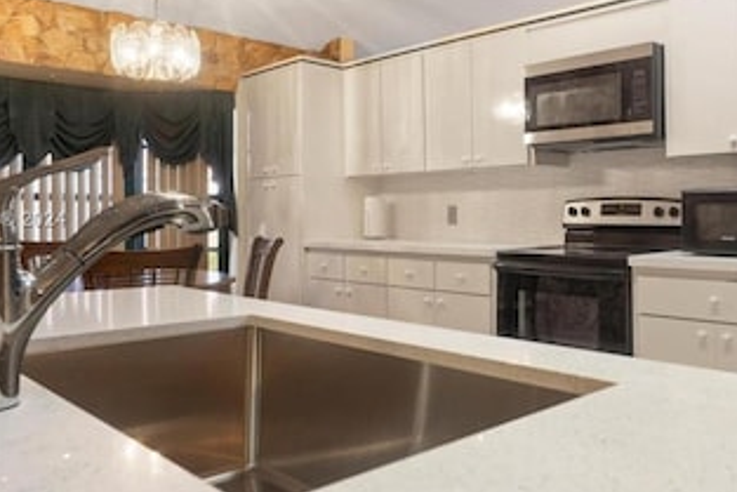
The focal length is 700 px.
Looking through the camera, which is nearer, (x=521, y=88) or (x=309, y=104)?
(x=521, y=88)

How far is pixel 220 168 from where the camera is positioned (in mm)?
6359

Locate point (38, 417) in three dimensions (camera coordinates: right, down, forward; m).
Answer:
(-0.31, 0.17, 0.79)

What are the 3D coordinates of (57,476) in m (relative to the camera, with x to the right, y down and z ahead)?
(-0.23, 0.18, 0.62)

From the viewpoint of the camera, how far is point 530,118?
3452 millimetres

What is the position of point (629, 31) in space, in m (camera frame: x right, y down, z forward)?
(1.24, -1.02, 3.09)

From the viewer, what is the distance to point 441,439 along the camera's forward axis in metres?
1.07

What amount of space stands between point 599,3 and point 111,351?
9.21 feet

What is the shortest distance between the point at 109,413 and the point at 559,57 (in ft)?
9.25

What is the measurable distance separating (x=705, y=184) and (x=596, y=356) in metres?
2.54

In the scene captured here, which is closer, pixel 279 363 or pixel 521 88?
pixel 279 363

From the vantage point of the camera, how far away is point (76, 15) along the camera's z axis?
5.15 meters

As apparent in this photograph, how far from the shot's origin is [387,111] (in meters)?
4.56

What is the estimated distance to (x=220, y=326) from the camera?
1.39m

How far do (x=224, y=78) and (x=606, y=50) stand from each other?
3.46m

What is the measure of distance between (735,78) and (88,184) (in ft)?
17.0

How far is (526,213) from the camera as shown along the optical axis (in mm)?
3997

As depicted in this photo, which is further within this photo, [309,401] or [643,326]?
[643,326]

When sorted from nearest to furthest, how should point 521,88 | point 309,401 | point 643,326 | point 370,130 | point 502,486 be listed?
point 502,486 < point 309,401 < point 643,326 < point 521,88 < point 370,130

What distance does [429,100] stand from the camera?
166 inches

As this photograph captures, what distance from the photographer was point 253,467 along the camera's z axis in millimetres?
1363

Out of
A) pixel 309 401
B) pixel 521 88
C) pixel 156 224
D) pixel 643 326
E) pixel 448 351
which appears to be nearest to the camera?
pixel 156 224

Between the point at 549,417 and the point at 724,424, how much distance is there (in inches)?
6.7
